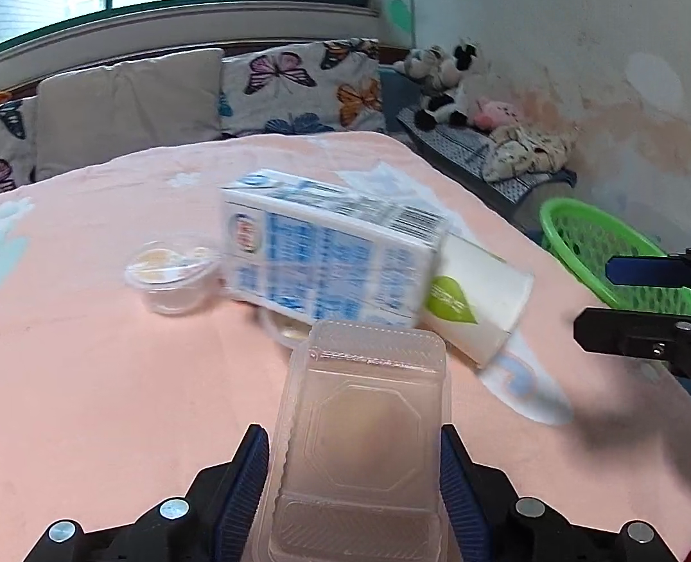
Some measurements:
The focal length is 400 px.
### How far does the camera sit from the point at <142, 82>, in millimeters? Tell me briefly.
The depth of the point at <142, 82> is 925 millimeters.

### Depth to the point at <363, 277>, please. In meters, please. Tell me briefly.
The point at <363, 277> sits 0.179 meters from the camera.

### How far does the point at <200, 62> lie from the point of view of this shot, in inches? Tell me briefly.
The z-distance from the camera to the point at <200, 62> is 38.6 inches.

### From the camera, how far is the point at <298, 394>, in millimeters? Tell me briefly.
The point at <298, 394> sits 110 millimeters from the camera.

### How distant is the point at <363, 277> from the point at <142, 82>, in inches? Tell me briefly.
The straight-line distance between the point at <142, 82> and the point at <363, 277> is 43.8 inches.

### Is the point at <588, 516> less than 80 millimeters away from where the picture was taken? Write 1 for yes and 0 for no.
0

